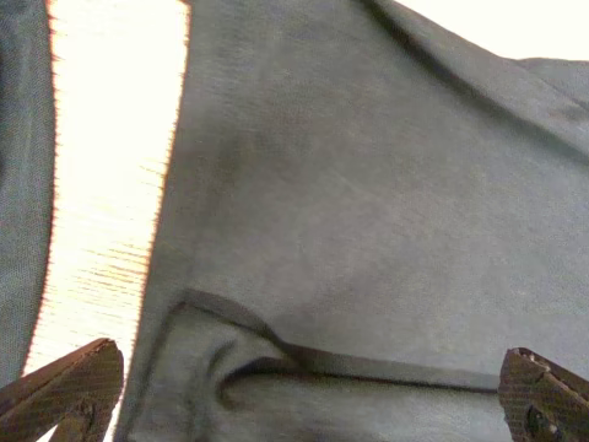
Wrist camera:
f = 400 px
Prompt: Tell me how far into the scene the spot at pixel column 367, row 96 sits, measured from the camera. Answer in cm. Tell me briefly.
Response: It's 17.8 cm away.

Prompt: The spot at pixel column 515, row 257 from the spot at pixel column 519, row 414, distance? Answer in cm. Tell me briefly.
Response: Somewhere around 11.9 cm.

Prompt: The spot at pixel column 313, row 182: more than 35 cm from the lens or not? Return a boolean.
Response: false

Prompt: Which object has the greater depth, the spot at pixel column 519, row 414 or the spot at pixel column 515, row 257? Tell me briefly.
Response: The more distant is the spot at pixel column 515, row 257.

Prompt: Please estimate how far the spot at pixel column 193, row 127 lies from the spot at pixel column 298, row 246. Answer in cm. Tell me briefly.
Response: I get 7.0 cm.

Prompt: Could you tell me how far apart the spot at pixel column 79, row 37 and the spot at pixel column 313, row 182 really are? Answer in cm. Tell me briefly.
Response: About 11.6 cm, straight-line.

